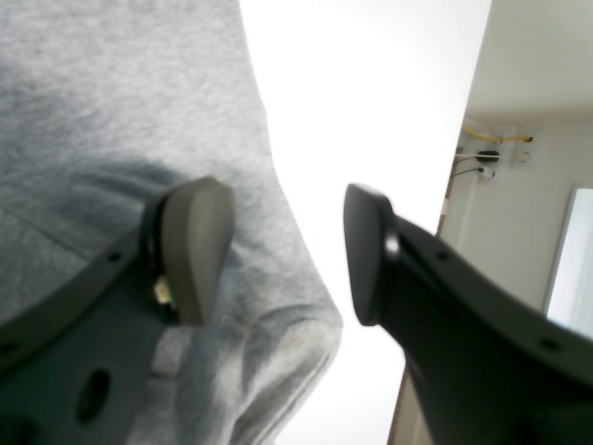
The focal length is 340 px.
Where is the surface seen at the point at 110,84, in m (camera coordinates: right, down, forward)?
(-0.072, -0.053, 0.127)

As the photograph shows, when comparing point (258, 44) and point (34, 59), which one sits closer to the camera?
point (34, 59)

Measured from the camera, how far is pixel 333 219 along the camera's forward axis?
207 millimetres

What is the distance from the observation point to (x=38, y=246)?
116 mm

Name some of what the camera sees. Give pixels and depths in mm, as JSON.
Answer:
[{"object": "T-shirt", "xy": [37, 123], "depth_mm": 114}]

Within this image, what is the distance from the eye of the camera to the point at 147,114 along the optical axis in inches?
5.33

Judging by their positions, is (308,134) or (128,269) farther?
(308,134)

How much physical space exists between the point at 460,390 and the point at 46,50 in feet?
0.521

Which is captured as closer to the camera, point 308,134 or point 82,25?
point 82,25

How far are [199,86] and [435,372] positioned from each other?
5.40 inches

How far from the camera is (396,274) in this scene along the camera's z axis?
82 millimetres

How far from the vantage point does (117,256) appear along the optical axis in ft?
0.269

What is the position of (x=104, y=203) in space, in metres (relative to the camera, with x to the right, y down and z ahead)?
(-0.075, -0.007, 0.129)

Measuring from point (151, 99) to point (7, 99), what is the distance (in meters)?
0.048

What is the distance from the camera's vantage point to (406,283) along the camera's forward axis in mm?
79

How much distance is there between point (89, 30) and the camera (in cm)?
12.1

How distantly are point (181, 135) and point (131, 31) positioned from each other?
4.3cm

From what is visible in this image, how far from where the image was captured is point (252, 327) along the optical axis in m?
0.139
